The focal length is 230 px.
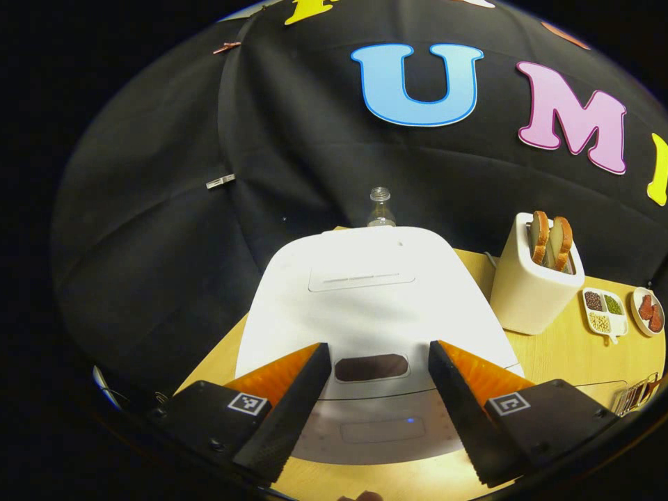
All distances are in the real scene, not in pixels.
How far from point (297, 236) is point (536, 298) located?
754 mm

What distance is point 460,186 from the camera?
0.46 m

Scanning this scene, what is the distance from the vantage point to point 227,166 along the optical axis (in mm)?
678

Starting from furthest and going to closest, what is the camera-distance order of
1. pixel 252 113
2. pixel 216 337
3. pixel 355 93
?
pixel 216 337 > pixel 252 113 > pixel 355 93

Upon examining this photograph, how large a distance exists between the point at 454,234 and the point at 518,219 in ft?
0.74

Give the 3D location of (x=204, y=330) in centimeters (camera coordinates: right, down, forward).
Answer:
(-54.9, 35.4, 75.1)

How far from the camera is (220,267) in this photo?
2.546ft

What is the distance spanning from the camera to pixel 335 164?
1.859 ft

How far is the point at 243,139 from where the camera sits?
2.034ft

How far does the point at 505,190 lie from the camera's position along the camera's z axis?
39.5 centimetres

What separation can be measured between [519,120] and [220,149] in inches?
34.75

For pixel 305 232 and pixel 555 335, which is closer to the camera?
pixel 555 335

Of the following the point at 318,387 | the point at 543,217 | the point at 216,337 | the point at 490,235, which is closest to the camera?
the point at 318,387

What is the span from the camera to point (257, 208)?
2.519 ft

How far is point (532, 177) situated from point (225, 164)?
0.92 meters

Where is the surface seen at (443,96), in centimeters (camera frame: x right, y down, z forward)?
(22.1, -40.5, 34.2)

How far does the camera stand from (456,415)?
0.07 m

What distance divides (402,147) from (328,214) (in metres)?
0.33

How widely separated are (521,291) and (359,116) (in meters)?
0.56

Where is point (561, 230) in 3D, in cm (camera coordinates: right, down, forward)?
(33.4, -3.9, 19.9)

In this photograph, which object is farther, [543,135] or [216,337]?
[216,337]

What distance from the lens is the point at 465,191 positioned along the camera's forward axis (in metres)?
0.46

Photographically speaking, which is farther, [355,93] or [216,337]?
[216,337]
